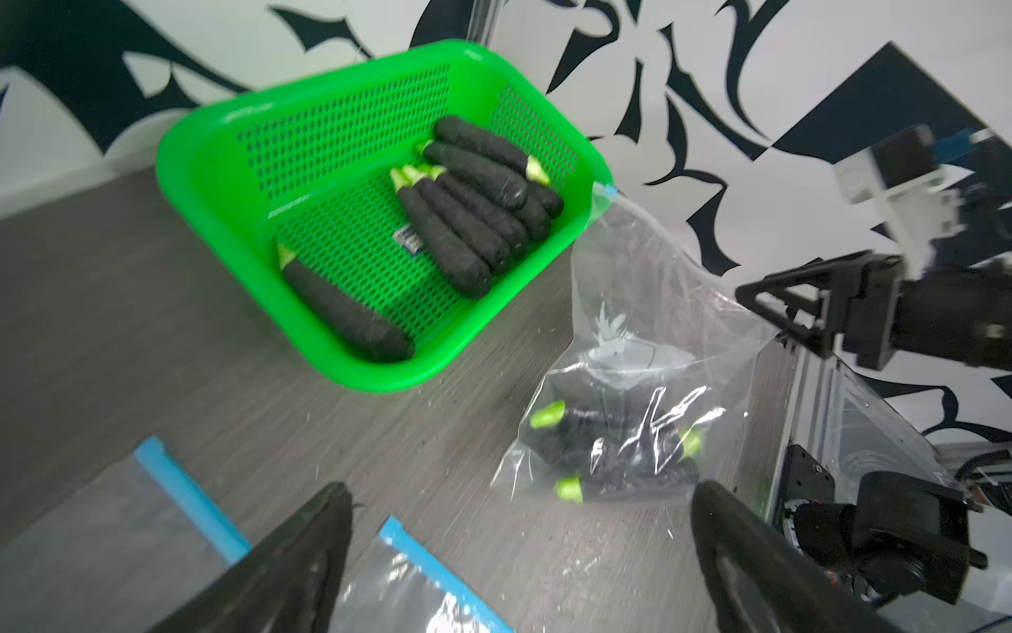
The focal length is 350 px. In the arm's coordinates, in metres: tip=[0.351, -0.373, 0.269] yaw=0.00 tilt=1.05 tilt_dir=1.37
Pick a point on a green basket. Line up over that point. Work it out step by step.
Green basket: at (275, 163)
Where the gripper would land: (416, 524)
Offset right in the picture ≈ -0.173 m
Offset up in the picture ≈ 0.269 m
Picture right, in the arm's axes = (cos(yaw), sin(yaw)) = (cos(0.00), sin(0.00)) = (1.000, 0.000)
Picture up, in the arm's axes = (-sin(yaw), cos(yaw)) = (0.000, 1.000)
Move = offset right * picture right + offset up * picture up = -0.173 * (1.000, 0.000) + 0.269 * (0.000, 1.000) = (-0.173, 0.269) m
New position = tip + move = (0.351, -0.373) + (-0.173, 0.269) = (0.178, -0.104) m
Distance to move = sqrt((-0.173)^2 + 0.269^2) = 0.320 m
Lined up before moving (within 0.02 m)? 0.320 >= 0.02, so no
